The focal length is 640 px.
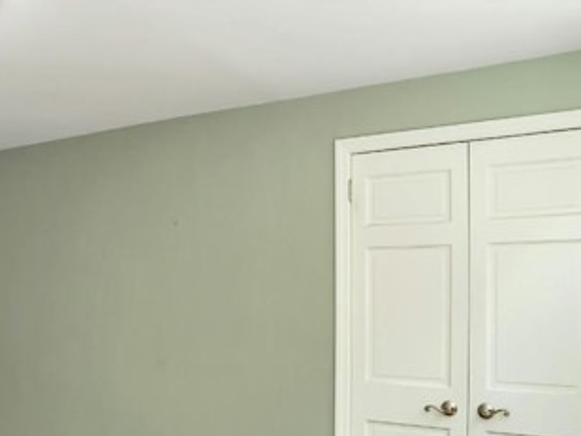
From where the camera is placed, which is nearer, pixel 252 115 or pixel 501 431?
pixel 501 431

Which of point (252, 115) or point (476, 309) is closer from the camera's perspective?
point (476, 309)

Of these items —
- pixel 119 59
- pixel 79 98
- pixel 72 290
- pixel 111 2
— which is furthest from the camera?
pixel 72 290

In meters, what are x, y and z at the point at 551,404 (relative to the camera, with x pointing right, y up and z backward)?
(1.05, -0.77, -2.71)

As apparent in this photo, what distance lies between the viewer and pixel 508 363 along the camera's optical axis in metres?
2.80

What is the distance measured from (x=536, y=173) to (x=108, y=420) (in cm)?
264

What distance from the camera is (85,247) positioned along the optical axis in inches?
149

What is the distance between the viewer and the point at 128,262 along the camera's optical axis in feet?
12.0

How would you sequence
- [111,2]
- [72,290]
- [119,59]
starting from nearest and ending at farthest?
[111,2], [119,59], [72,290]

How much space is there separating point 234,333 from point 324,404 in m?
0.60

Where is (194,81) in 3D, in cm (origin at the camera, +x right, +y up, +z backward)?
(-45, 63, -295)

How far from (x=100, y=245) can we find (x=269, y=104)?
4.42 ft

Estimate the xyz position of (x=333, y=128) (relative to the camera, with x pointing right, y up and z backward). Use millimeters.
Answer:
(197, 431, -3187)

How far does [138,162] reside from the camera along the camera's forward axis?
12.0 feet

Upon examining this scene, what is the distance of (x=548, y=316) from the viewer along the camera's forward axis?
2.75m

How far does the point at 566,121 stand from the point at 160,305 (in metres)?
2.18

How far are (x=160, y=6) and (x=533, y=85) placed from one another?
1.61 m

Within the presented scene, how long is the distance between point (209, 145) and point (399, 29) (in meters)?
1.34

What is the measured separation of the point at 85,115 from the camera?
344 centimetres

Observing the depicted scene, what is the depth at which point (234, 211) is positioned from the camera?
3381mm

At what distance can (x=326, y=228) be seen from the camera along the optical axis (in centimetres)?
316

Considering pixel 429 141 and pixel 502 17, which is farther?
pixel 429 141

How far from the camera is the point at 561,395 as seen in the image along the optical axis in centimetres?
270
